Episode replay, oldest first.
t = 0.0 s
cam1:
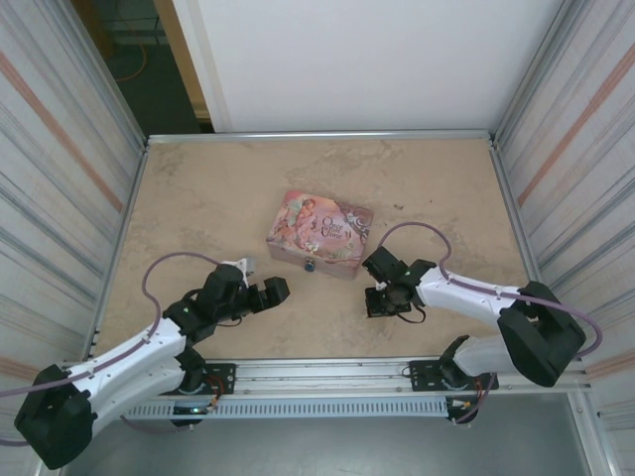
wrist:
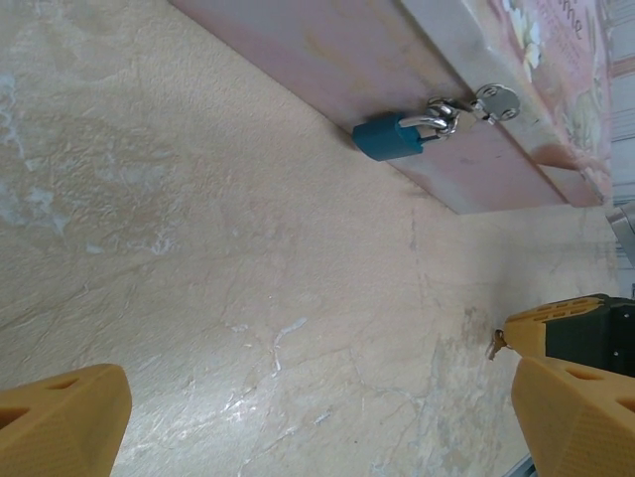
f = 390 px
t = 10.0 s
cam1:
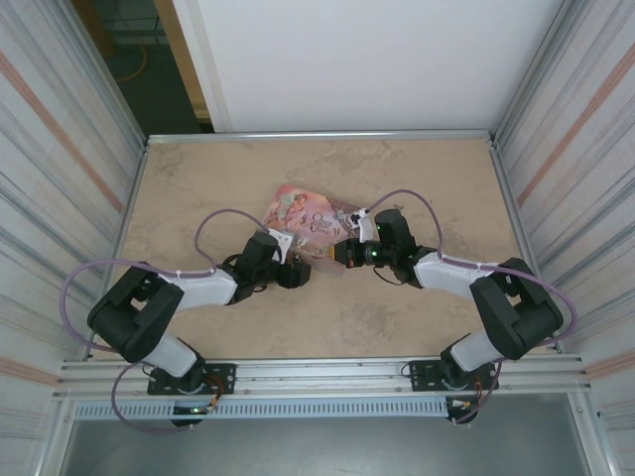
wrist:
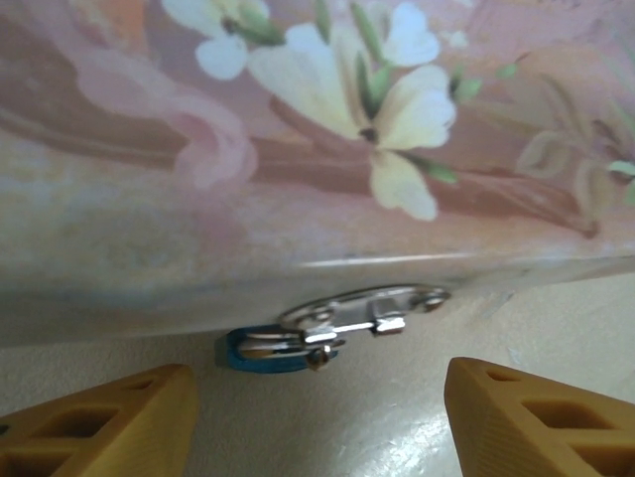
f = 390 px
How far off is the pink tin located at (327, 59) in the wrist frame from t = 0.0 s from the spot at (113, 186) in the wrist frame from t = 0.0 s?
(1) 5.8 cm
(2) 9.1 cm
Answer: 2
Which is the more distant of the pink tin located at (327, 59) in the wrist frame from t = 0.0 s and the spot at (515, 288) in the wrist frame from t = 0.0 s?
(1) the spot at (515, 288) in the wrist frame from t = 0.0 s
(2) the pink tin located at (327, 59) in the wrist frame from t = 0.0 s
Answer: 1
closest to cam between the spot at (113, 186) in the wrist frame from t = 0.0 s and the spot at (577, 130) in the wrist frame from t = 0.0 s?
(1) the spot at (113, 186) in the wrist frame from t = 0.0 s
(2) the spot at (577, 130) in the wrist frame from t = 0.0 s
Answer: 1
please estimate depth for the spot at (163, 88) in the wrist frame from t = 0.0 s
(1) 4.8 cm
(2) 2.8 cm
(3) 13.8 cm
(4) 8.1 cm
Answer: 3
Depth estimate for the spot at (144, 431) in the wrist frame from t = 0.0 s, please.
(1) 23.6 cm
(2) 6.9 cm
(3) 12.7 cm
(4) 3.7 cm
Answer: 3
